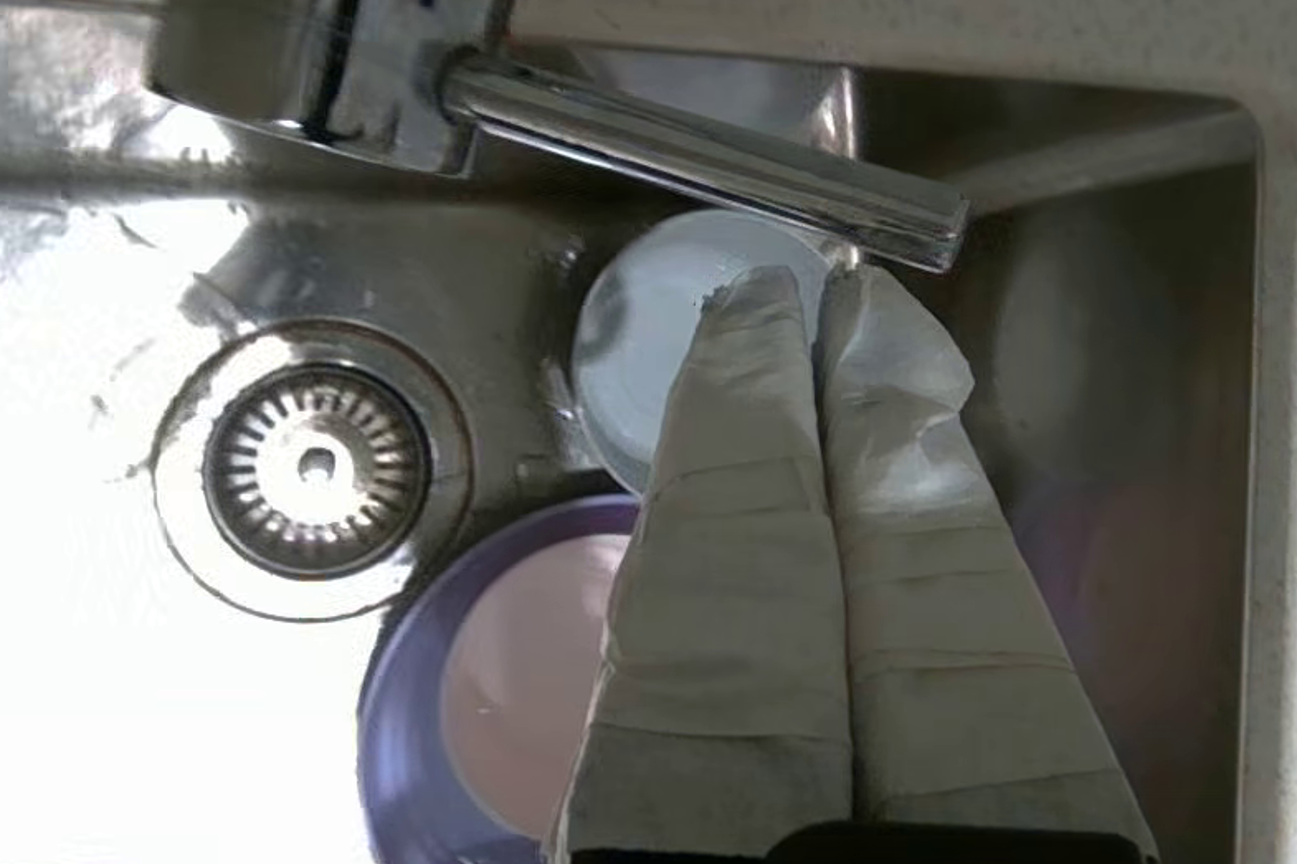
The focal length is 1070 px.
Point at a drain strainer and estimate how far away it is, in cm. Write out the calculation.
Location: (309, 468)
Edges: (202, 582), (416, 358)
Span in pixels = sqrt((416 - 202)^2 + (582 - 358)^2) = 310 px
Real span: about 11.6 cm
Depth = focal length * real span / span in pixels = 1070 * 11.6 / 310 = 40.0 cm
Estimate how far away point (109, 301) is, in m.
0.38
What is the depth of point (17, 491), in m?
0.38
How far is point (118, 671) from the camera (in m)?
0.39
